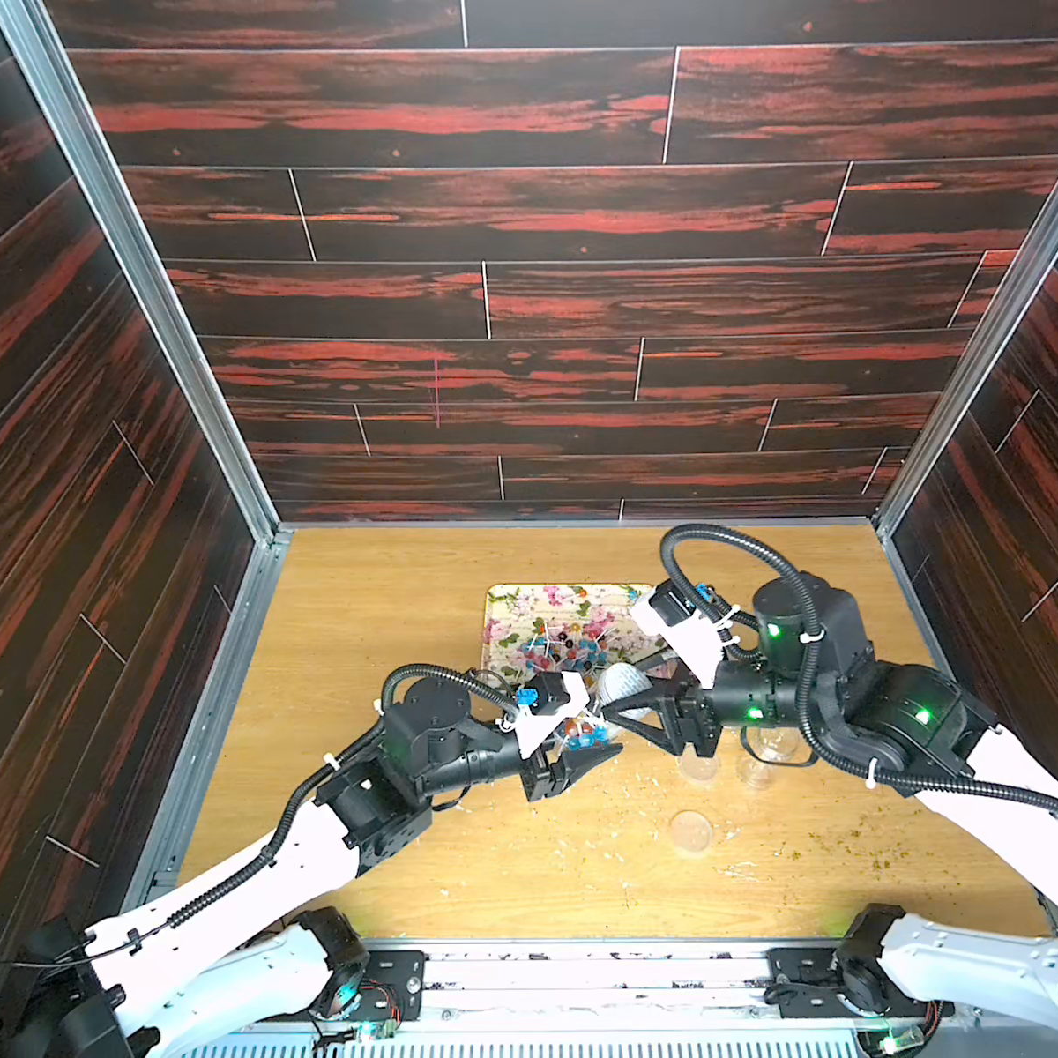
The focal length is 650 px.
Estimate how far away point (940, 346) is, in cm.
97.5
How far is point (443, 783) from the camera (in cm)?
59.1
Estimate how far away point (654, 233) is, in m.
0.834
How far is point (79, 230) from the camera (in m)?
0.787
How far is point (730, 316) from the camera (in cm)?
91.5
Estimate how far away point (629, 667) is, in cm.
62.4
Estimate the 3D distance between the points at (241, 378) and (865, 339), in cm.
94.3
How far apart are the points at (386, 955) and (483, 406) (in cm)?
77.9
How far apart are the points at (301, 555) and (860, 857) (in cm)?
101.7
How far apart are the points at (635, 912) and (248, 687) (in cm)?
66.3
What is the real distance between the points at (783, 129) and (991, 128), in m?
0.246
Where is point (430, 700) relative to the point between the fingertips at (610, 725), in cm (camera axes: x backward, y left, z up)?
11.8, 16.4, 4.6
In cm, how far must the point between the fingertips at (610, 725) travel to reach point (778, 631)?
25.1
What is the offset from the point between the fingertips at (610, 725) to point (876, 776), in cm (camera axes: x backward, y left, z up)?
21.4, -16.5, 1.0
